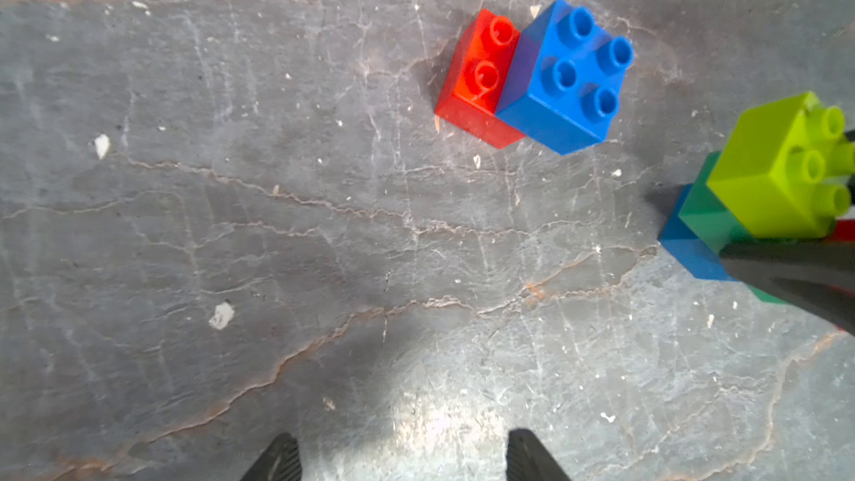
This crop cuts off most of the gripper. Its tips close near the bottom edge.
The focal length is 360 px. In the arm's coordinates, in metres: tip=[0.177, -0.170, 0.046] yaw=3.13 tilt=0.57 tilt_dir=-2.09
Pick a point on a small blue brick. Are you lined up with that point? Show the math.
Small blue brick: pixel (566, 74)
Where the gripper would land: (368, 400)
Offset right in the image ≈ 0.052 m
Offset up in the image ≈ 0.101 m
Image right, in the arm's axes = (cos(yaw), sin(yaw)) = (cos(3.13), sin(3.13)) = (-1.000, 0.012)
Image up, in the arm's axes = (-sin(yaw), cos(yaw)) = (-0.012, -1.000)
Move = offset right × image right + offset up × image up = 0.052 × (-1.000, 0.012) + 0.101 × (-0.012, -1.000) = (-0.053, -0.100) m
Goal = tip + move = (0.177, -0.170) + (-0.053, -0.100) = (0.124, -0.270) m
Length of the move = √((-0.053)² + (-0.100)²) = 0.113 m
Lined up (within 0.02 m)? 0.113 ≥ 0.02, so no
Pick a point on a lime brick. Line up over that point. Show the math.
Lime brick: pixel (789, 153)
Where the gripper would land: (368, 400)
Offset right in the image ≈ 0.123 m
Offset up in the image ≈ 0.079 m
Image right, in the arm's axes = (cos(yaw), sin(yaw)) = (cos(3.13), sin(3.13)) = (-1.000, 0.012)
Image up, in the arm's axes = (-sin(yaw), cos(yaw)) = (-0.012, -1.000)
Move = offset right × image right + offset up × image up = 0.123 × (-1.000, 0.012) + 0.079 × (-0.012, -1.000) = (-0.124, -0.078) m
Goal = tip + move = (0.177, -0.170) + (-0.124, -0.078) = (0.053, -0.248) m
Length of the move = √((-0.124)² + (-0.078)²) = 0.146 m
Lined up before the move (within 0.02 m)? 0.146 ≥ 0.02, so no
